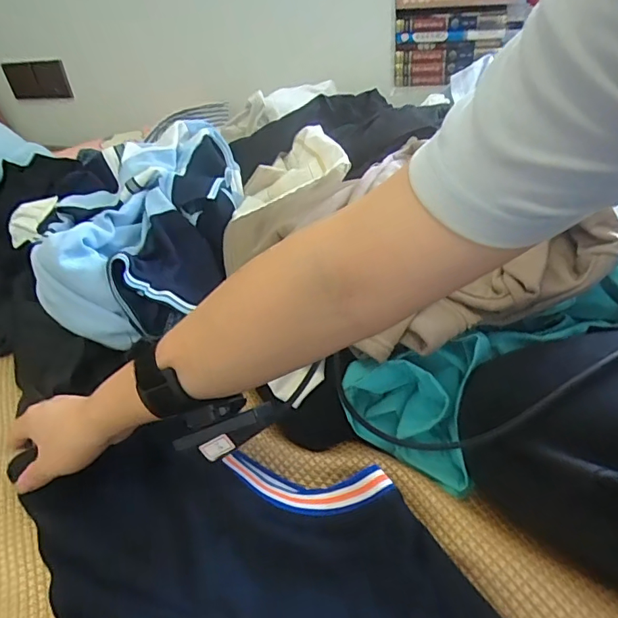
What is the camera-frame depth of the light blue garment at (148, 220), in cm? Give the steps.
Edges: (127, 143), (127, 349)
Physical size across the view ≈ 25.9 cm
Size in the image = 349 − 143 = 206 px
Focal length ≈ 490 px
Distance = focal length × physical size / size in the image = 490 × 25.9 / 206 = 61.6 cm
